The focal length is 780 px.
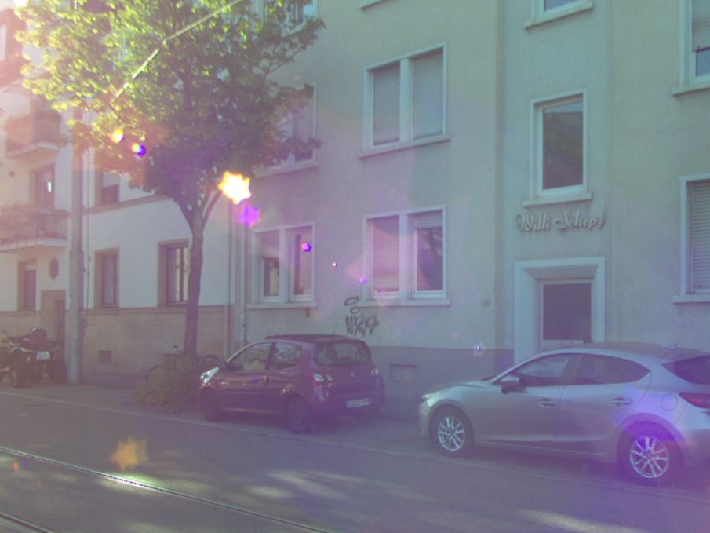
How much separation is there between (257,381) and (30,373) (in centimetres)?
1107

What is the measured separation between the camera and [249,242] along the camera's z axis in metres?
19.2

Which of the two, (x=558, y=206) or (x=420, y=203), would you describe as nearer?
(x=558, y=206)

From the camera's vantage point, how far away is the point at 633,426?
26.6 ft

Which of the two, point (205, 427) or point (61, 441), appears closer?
point (61, 441)

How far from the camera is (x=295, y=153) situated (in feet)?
53.1

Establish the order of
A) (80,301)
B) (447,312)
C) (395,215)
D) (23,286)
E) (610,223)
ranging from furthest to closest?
(23,286) > (80,301) > (395,215) > (447,312) > (610,223)

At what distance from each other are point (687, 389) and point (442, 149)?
26.8 ft

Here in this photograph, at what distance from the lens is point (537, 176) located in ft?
45.4

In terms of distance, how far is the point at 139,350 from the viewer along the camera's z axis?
2263 centimetres

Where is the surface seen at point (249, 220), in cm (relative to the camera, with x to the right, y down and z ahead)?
(-249, -104, 1924)

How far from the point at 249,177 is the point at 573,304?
22.8ft

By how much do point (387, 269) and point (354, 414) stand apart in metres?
4.59

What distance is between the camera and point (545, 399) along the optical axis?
885 cm

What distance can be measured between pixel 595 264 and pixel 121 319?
15.3 m

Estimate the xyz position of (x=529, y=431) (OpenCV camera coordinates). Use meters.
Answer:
(2.07, 1.89, 9.02)

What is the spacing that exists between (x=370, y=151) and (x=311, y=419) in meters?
6.74

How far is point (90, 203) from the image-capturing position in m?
25.2

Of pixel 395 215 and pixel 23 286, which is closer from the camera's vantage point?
pixel 395 215

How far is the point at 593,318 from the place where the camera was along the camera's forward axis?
13.1 meters

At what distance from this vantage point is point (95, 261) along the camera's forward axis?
81.6 feet

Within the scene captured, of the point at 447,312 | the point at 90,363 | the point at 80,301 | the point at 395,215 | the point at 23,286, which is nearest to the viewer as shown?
the point at 447,312

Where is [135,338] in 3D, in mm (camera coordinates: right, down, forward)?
(-6215, 2022, 22847)
